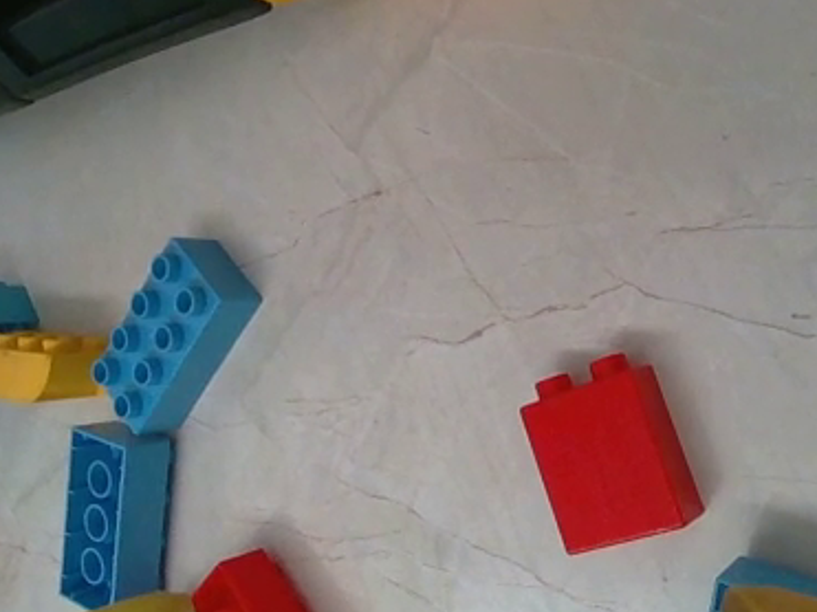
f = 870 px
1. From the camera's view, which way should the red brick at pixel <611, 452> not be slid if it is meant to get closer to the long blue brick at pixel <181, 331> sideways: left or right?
right
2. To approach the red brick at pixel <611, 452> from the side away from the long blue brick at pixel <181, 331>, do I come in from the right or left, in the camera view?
right
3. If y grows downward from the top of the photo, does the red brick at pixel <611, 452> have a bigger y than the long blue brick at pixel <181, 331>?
yes
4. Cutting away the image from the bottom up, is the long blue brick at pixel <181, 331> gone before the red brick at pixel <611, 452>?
no
